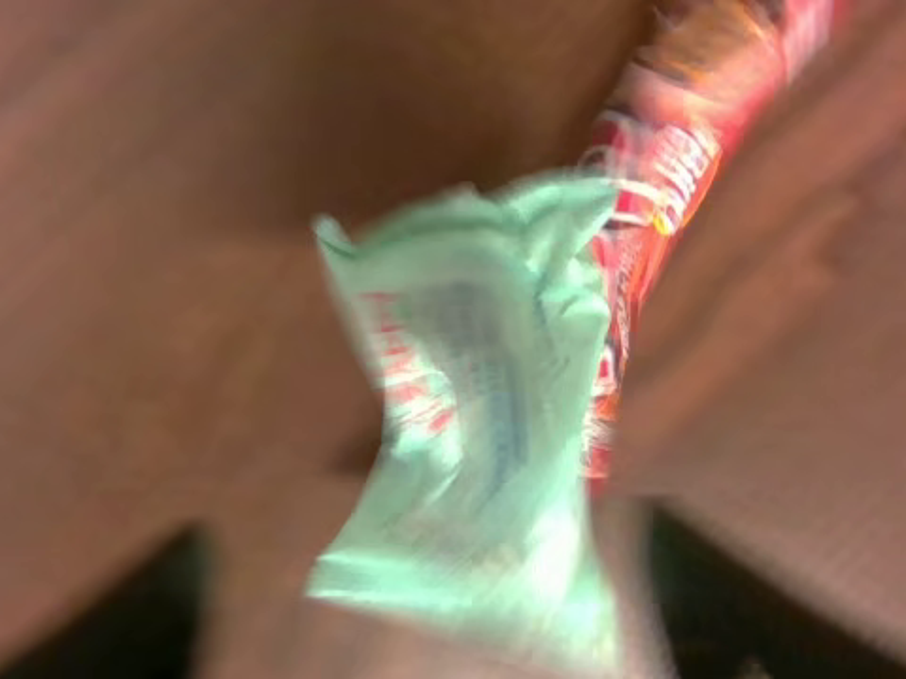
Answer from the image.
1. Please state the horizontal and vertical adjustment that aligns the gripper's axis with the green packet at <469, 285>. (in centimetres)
right by 1.4; up by 2.4
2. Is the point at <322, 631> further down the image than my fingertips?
yes
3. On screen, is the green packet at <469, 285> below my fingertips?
no
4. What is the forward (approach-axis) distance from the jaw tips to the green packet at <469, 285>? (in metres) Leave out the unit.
0.059
